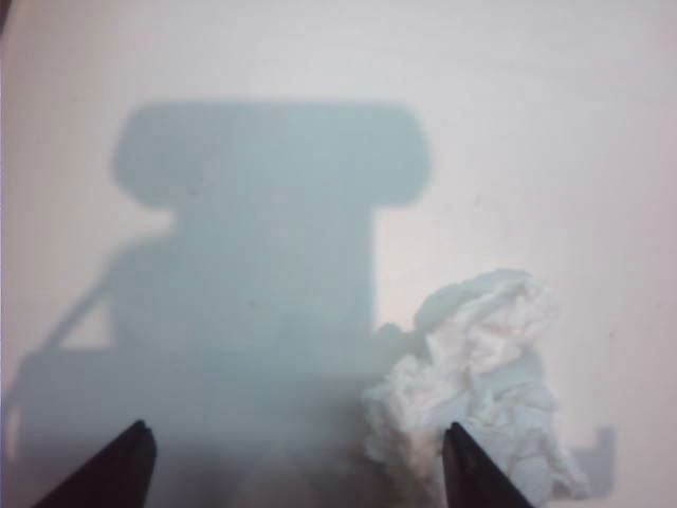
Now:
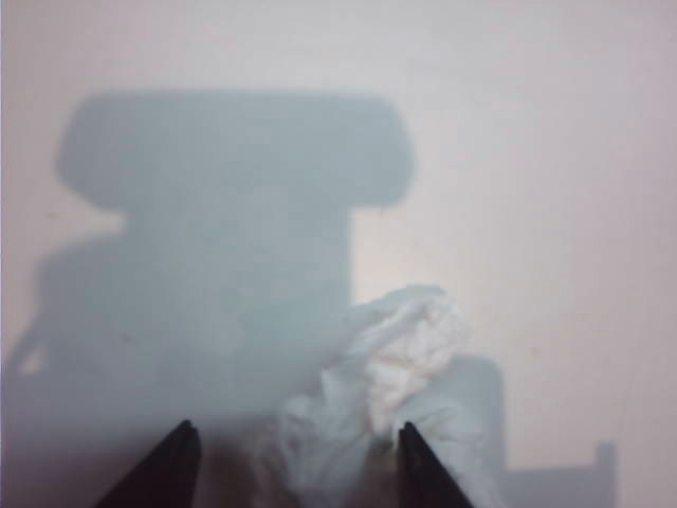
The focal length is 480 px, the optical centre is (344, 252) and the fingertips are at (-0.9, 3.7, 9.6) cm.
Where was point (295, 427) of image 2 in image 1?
[408, 379]
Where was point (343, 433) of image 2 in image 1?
[443, 392]
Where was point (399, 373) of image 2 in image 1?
[498, 340]
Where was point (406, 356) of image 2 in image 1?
[506, 325]
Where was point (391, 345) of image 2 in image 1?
[492, 315]
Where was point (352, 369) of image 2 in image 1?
[455, 336]
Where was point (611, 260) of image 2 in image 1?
out of view
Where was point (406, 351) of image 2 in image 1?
[507, 321]
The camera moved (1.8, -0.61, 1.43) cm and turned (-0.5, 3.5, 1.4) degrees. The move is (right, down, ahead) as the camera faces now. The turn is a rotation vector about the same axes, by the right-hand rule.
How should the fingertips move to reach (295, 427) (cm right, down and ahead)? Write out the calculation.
Match in image 1: (408, 379)
Lens distortion: small
Corrected for the turn = (408, 379) rotated by (0.5, -3.5, -1.4) degrees = (381, 372)
Disparity in x = 381 − 295 = 86 px
Pixels from centre = 381 − 344 = 37 px
Depth = (focal length × move right − pixels from centre × move ahead) ÷ disparity = (480 × 1.8 − 37 × 1.43) ÷ 86 = (864 − 52.91) ÷ 86 = 811.09 ÷ 86 = 9.4 cm
Right of the camera = (x − centre x) × depth ÷ focal length = (295 − 344) × 9.4 ÷ 480 = -1.0 cm
Down from the camera = (y − centre y) × depth ÷ focal length = (427 − 252) × 9.4 ÷ 480 = 3.4 cm
Offset = (right, down, depth) − fingertips = (-1.0, 3.4, 9.4) − (-0.9, 3.7, 9.6) = (-0.1, -0.3, -0.2) cm
If I closed now, would that point be between the fingertips? yes
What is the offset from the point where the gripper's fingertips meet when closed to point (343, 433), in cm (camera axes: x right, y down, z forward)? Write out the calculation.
Match in image 1: (443, 392)
Lens distortion: small
Corrected for the turn = (443, 392) rotated by (0.5, -3.5, -1.4) degrees = (416, 384)
Disparity in x = 416 − 343 = 73 px
Pixels from centre = 416 − 344 = 72 px
Depth = (focal length × move right − pixels from centre × move ahead) ÷ disparity = (480 × 1.8 − 72 × 1.43) ÷ 73 = (864 − 102.96) ÷ 73 = 761.04 ÷ 73 = 10.4 cm
Right of the camera = (x − centre x) × depth ÷ focal length = (343 − 344) × 10.4 ÷ 480 = 0.0 cm
Down from the camera = (y − centre y) × depth ÷ focal length = (433 − 252) × 10.4 ÷ 480 = 3.9 cm
Offset = (right, down, depth) − fingertips = (0.0, 3.9, 10.4) − (-0.9, 3.7, 9.6) = (0.9, 0.2, 0.8) cm
If I closed now, would that point be between the fingertips? maybe
